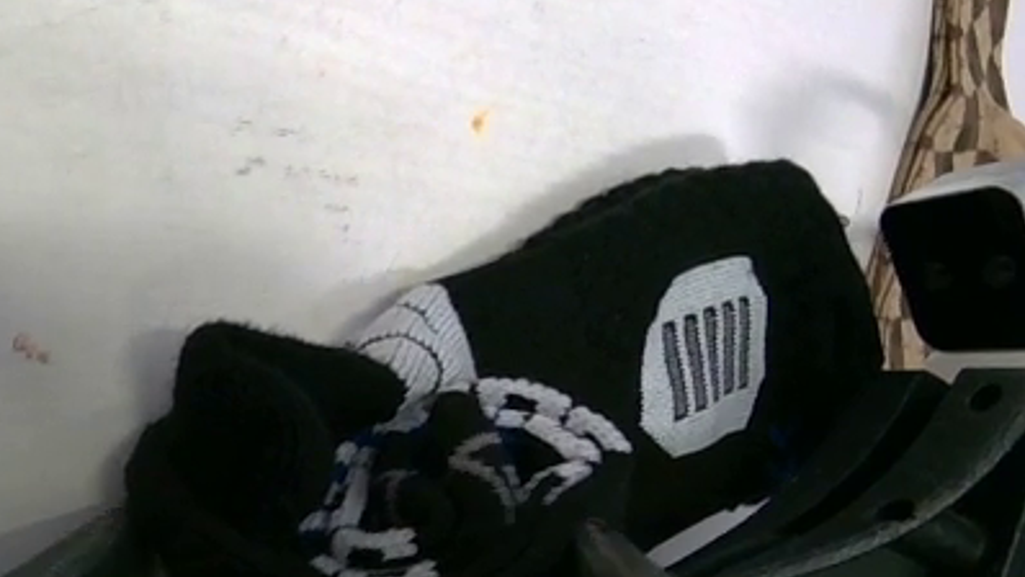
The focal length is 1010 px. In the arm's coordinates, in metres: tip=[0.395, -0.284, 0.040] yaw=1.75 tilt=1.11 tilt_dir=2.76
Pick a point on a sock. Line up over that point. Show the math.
Sock: pixel (691, 305)
Going straight down, the gripper lands at: (343, 534)
Error right in the picture ≈ 0.113 m
Error up in the picture ≈ 0.042 m
Picture right, in the arm's axes = (cos(yaw), sin(yaw)) = (cos(1.75), sin(1.75)) = (-0.178, 0.984)
Picture up, in the arm's axes = (-sin(yaw), cos(yaw)) = (-0.984, -0.178)
Move = error right × picture right + error up × picture up = 0.113 × (-0.178, 0.984) + 0.042 × (-0.984, -0.178) = (-0.061, 0.104) m
New position = tip + move = (0.395, -0.284) + (-0.061, 0.104) = (0.334, -0.180) m
Length of the move = √((-0.061)² + 0.104²) = 0.121 m
Already lined up (within 0.02 m)? 0.121 ≥ 0.02, so no
